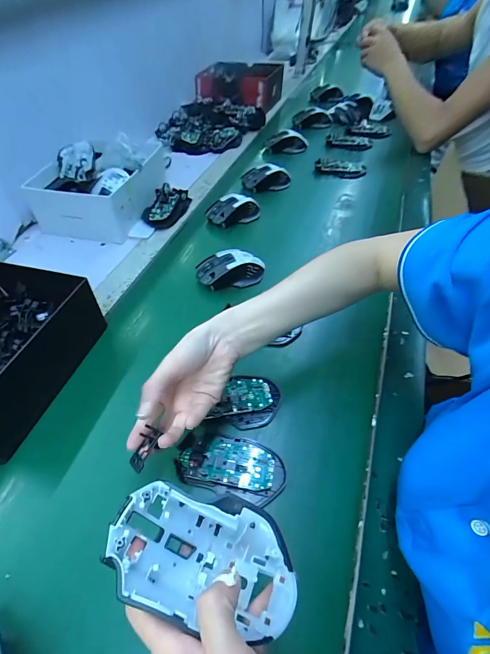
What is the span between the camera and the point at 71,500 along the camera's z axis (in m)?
0.317

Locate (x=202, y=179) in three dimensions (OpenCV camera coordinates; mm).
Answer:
(-113, -327, 816)

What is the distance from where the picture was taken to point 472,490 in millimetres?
224

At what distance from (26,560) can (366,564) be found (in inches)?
12.96

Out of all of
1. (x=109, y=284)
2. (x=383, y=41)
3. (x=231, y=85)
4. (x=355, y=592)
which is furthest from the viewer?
(x=231, y=85)

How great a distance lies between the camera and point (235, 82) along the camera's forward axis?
113.6 centimetres

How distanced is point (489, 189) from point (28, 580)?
908 mm

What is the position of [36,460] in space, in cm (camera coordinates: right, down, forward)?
(-24.6, 15.9, 32.6)

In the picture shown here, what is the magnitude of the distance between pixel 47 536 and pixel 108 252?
493mm

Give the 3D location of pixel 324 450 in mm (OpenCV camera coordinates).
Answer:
(95, 160, 391)

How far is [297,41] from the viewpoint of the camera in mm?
1547

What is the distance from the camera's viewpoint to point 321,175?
2.754 ft

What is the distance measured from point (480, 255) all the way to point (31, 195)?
68.1 cm

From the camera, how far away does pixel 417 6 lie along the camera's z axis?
220.0 centimetres

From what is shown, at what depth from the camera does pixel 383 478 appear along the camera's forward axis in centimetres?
32.7

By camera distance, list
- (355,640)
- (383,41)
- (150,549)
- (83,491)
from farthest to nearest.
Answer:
(383,41) > (83,491) > (355,640) > (150,549)

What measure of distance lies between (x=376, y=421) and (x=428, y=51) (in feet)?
4.325

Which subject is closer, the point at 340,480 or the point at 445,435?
the point at 445,435

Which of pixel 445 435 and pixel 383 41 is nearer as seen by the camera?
pixel 445 435

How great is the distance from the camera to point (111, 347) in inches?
17.70

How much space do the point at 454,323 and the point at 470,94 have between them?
31.76 inches

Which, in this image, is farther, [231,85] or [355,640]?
[231,85]

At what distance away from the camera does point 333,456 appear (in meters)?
0.388
